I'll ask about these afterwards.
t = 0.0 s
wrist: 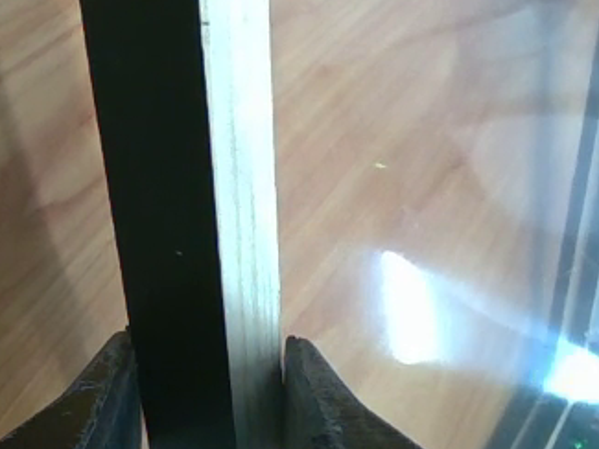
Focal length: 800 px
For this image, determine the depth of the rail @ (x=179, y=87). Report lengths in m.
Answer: 0.103 m.
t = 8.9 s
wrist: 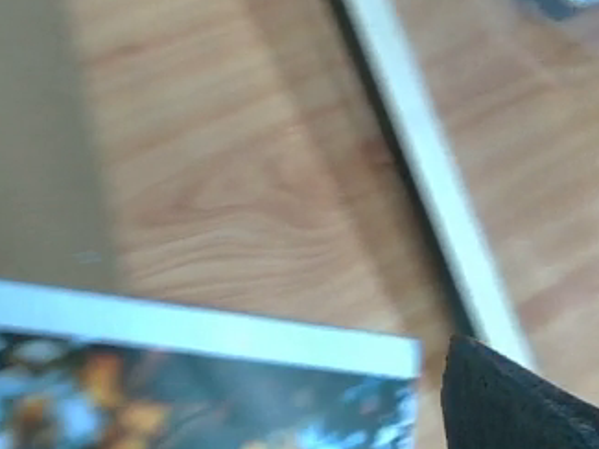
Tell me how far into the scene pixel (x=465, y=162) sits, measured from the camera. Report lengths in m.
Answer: 0.363 m.
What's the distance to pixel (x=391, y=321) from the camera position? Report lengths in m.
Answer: 0.341 m.
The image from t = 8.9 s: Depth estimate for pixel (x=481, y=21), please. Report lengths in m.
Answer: 0.377 m.
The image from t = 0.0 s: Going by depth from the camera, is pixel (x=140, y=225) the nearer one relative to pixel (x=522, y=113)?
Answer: Yep.
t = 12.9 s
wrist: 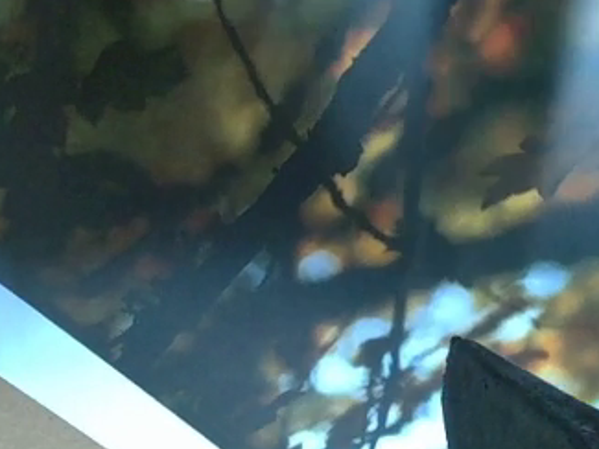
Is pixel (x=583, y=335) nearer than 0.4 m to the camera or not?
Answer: Yep.
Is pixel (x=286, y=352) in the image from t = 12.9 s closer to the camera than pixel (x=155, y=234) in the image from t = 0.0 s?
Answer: Nope.
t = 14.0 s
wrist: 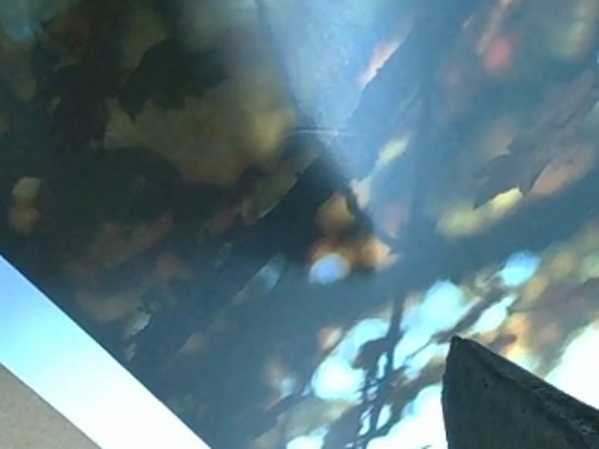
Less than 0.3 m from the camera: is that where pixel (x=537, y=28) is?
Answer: Yep.
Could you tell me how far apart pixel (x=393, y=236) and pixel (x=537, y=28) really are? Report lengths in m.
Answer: 0.047 m.
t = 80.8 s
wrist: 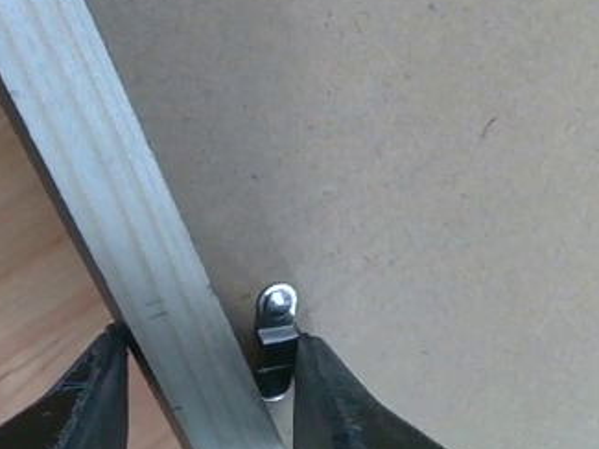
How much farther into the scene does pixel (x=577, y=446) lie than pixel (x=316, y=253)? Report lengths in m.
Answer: 0.042 m.
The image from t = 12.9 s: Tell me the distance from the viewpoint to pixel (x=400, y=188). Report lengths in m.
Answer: 0.154 m.
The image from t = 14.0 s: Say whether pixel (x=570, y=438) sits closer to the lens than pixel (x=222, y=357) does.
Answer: Yep.
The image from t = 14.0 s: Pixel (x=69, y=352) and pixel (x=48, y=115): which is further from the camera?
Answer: Pixel (x=69, y=352).
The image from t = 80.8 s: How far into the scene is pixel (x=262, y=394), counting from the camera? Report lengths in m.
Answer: 0.153 m.
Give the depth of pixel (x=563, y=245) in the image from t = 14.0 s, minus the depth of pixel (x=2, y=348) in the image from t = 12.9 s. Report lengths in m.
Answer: 0.032 m.
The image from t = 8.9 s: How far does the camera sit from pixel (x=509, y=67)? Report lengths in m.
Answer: 0.378 m.
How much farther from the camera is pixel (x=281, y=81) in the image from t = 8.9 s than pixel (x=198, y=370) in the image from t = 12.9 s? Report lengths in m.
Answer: 0.180 m.
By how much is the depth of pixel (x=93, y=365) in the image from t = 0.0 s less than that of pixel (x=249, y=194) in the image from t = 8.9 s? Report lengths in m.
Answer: 0.208 m.
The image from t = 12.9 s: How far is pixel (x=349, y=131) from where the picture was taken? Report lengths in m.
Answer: 0.145 m.
